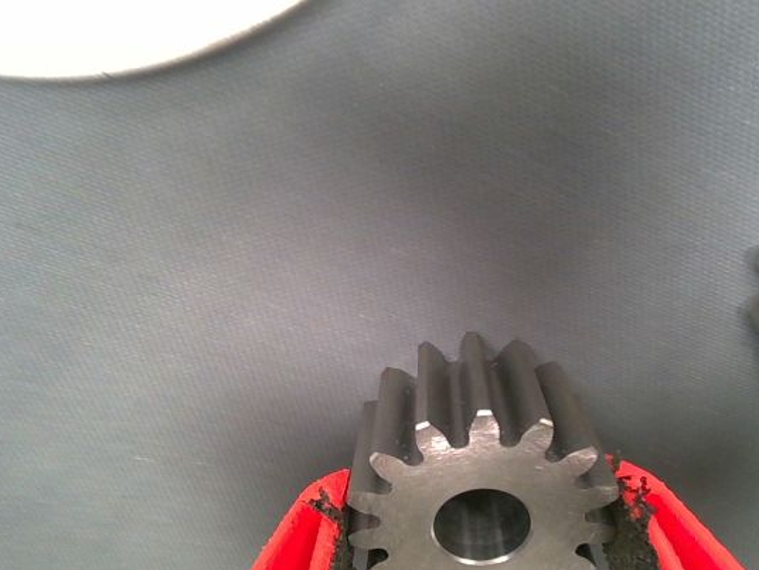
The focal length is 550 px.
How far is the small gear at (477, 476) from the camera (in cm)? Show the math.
True size: about 3.9 cm
Edges: (354, 458), (616, 497)
Size in the image = sqrt((616 - 354)^2 + (497 - 458)^2) = 265 px
Depth = focal length * true size / size in the image = 550 * 3.9 / 265 = 8.1 cm
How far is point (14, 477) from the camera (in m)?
0.109
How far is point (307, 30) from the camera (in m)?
0.074
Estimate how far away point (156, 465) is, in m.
0.109
